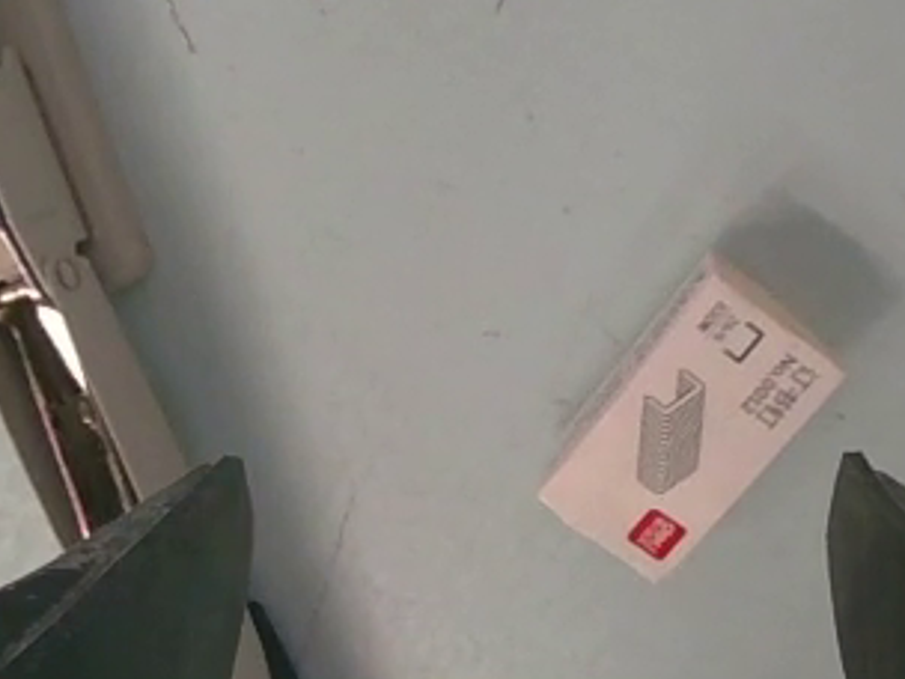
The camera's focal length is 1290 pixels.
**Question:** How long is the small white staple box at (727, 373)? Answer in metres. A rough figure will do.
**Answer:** 0.06 m

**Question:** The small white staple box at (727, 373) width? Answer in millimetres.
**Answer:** 32 mm

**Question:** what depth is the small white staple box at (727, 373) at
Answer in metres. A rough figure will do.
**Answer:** 0.23 m

